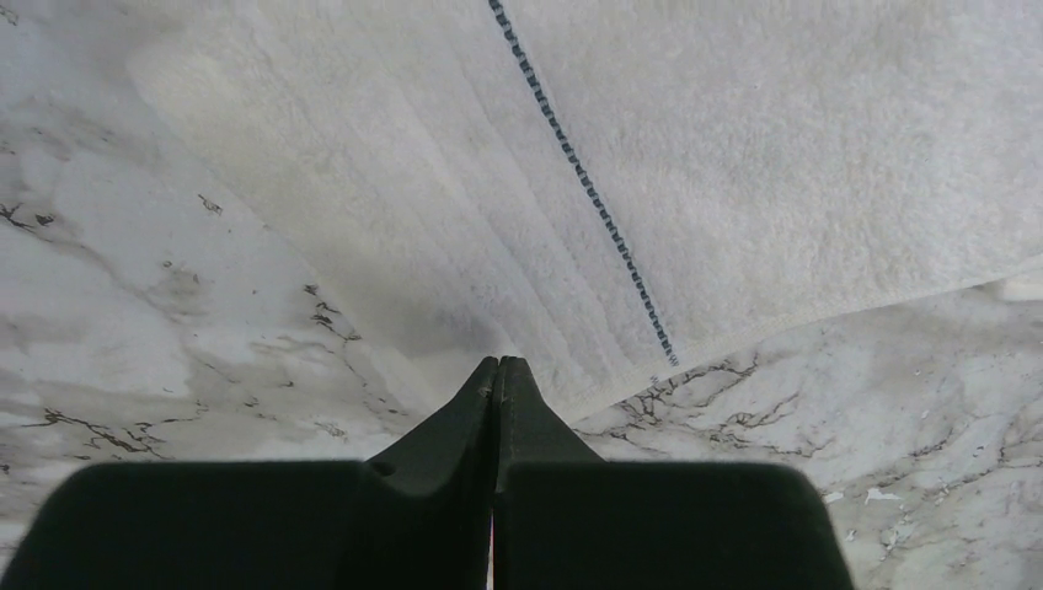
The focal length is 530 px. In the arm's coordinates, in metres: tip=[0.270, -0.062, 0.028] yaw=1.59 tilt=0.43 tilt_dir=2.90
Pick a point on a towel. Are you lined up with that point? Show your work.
Towel: at (595, 187)
Spot straight below the gripper: (495, 335)
Offset right in the image ~ 0.028 m
Offset up in the image ~ 0.046 m
Image right, in the arm's axes = (cos(yaw), sin(yaw)) = (cos(1.59), sin(1.59)) = (-0.019, 1.000)
Image up, in the arm's axes = (-sin(yaw), cos(yaw)) = (-1.000, -0.019)
Move = offset right * image right + offset up * image up = 0.028 * (-0.019, 1.000) + 0.046 * (-1.000, -0.019) = (-0.047, 0.027) m
Goal = tip + move = (0.270, -0.062) + (-0.047, 0.027) = (0.223, -0.035) m
Distance to move = sqrt((-0.047)**2 + 0.027**2) = 0.054 m
Lined up (within 0.02 m)? 0.054 >= 0.02, so no
